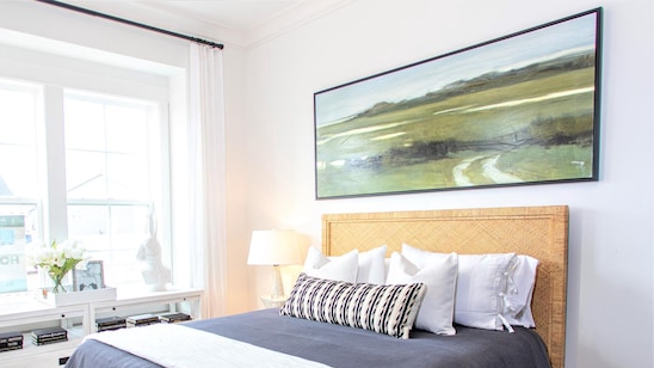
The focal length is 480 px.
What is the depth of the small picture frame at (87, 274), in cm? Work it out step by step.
Opposite edges: (72, 275), (104, 275)
Actual size ≈ 22.7 cm
Size in pixels = 104 − 72 = 32 px
Depth = focal length × actual size / size in pixels = 480 × 22.7 / 32 = 340.5 cm
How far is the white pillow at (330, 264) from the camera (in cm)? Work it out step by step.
Opposite edges: (305, 260), (358, 266)
Actual size ≈ 31.6 cm
Size in pixels = √((358 − 305)² + (266 − 260)²) = 53 px
Depth = focal length × actual size / size in pixels = 480 × 31.6 / 53 = 286.2 cm
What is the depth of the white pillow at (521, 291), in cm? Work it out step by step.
Opposite edges: (523, 254), (518, 326)
Actual size ≈ 35.9 cm
Size in pixels = √((523 − 518)² + (326 − 254)²) = 72 px
Depth = focal length × actual size / size in pixels = 480 × 35.9 / 72 = 239.3 cm
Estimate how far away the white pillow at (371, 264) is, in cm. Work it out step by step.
Opposite edges: (376, 247), (376, 284)
Actual size ≈ 21.7 cm
Size in pixels = 284 − 247 = 37 px
Depth = focal length × actual size / size in pixels = 480 × 21.7 / 37 = 281.5 cm
